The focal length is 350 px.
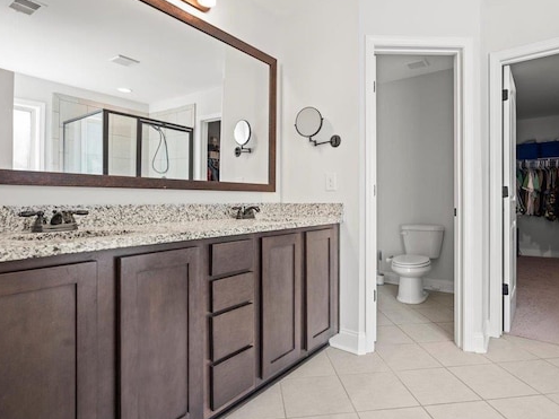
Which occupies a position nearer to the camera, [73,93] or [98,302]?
[98,302]

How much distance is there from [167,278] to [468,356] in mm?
1929

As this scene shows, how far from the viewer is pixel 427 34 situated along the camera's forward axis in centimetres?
220

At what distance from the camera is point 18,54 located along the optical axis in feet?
4.50

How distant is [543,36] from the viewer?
2.21m

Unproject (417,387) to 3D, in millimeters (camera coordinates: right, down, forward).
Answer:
(720, 928, 1810)

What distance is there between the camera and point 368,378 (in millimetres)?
1917

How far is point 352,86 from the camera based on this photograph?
2.25m

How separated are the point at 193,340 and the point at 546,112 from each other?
6.40m

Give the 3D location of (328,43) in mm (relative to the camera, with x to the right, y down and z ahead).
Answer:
(337, -1143, 2362)

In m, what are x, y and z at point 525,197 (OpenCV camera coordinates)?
(3.94, -0.20, 5.41)

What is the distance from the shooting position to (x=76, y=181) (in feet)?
5.03

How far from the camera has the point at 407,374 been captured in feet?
6.41

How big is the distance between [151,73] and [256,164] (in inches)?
35.1

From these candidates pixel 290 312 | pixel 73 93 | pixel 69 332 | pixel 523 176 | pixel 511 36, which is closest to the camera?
pixel 69 332

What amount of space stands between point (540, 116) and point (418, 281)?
4.54 meters

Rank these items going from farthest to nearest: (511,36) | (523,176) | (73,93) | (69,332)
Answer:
1. (523,176)
2. (511,36)
3. (73,93)
4. (69,332)

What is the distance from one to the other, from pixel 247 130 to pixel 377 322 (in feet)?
5.87

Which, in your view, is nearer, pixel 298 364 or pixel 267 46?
pixel 298 364

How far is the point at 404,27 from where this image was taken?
86.6 inches

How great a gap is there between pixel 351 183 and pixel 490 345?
1.44 meters

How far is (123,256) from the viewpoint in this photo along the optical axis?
1159 mm

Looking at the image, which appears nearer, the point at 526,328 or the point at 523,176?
the point at 526,328
